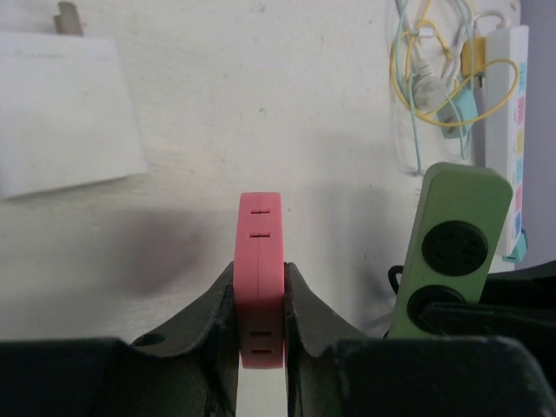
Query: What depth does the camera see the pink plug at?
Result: 0.118 m
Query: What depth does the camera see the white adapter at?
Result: 0.123 m
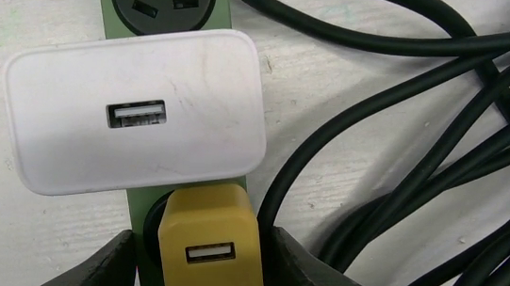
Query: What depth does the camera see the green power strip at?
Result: 0.127 m
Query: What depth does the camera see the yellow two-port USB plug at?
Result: 0.102 m
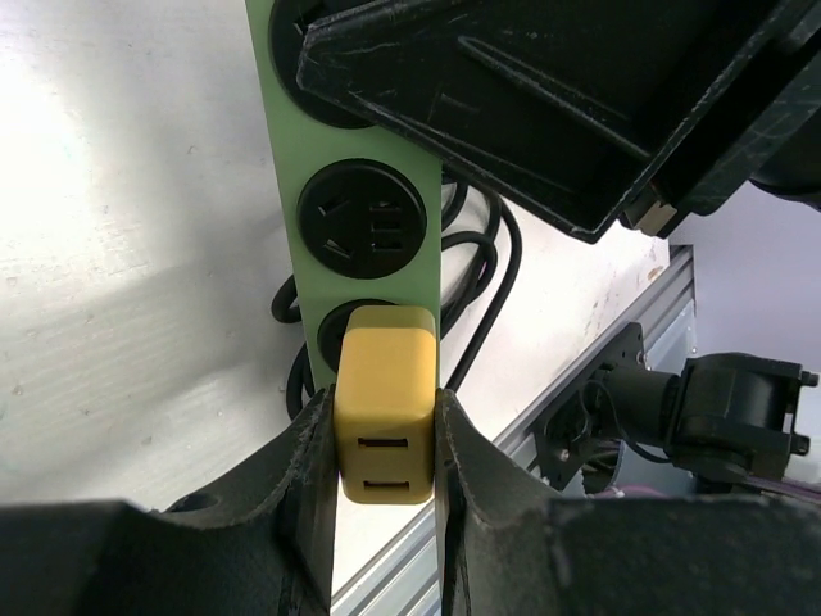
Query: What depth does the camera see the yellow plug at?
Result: 0.122 m
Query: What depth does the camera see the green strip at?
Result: 0.126 m
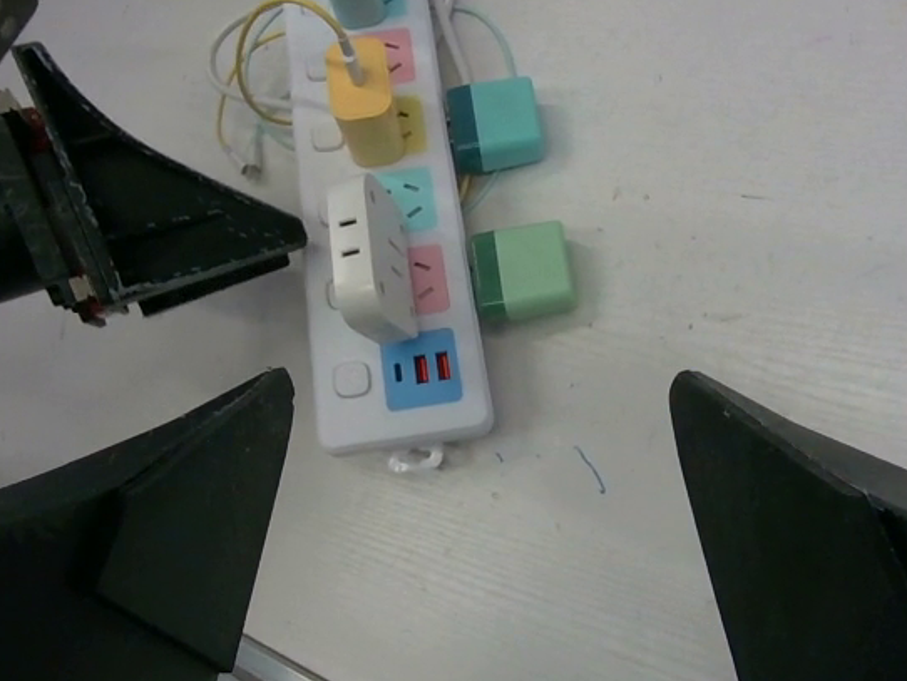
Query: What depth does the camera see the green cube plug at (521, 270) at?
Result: 0.302 m
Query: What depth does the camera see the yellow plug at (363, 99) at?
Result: 0.287 m
